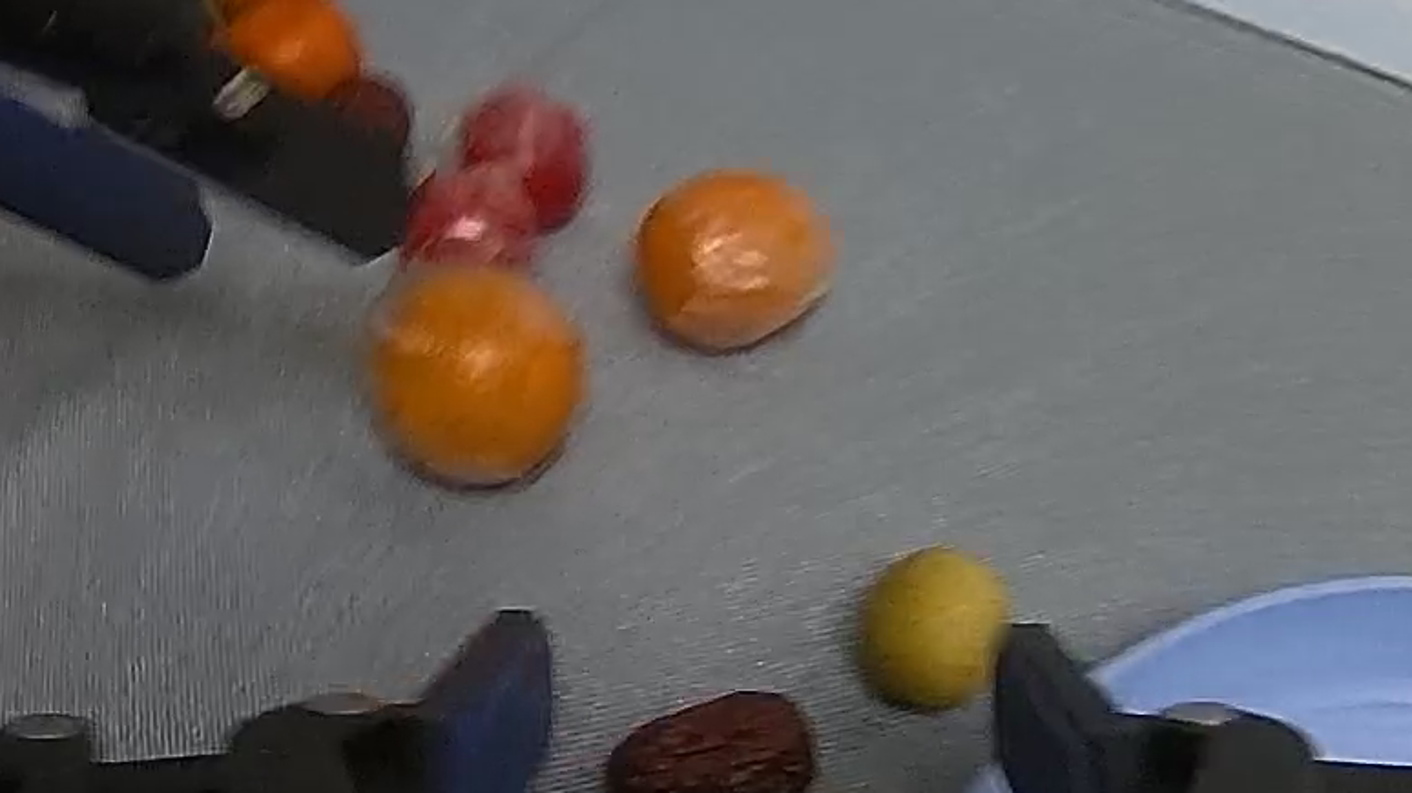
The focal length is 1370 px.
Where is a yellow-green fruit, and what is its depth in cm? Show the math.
Location: (933, 624)
Edges: (906, 704), (955, 551)
Span in pixels = sqrt((955 - 906)**2 + (704 - 551)**2) = 161 px
True span ~ 2.7 cm
Distance = focal length * true span / span in pixels = 1370 * 2.7 / 161 = 23.0 cm
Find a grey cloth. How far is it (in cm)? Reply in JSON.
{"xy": [1186, 312], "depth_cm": 31.0}
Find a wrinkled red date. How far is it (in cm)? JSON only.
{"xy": [730, 764], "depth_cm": 20.0}
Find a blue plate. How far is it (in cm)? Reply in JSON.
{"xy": [1369, 666], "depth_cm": 21.8}
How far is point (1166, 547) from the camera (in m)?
0.26
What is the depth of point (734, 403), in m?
0.28
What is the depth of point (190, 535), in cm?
23.8
